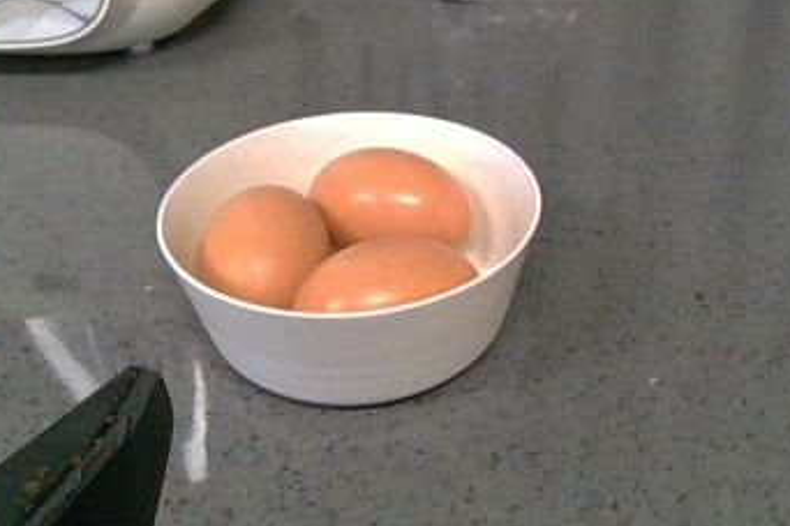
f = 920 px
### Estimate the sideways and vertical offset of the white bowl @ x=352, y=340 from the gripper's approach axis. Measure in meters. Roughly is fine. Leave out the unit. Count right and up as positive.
-0.03, -0.09

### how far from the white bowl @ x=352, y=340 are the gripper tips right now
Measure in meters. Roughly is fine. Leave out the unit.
0.15

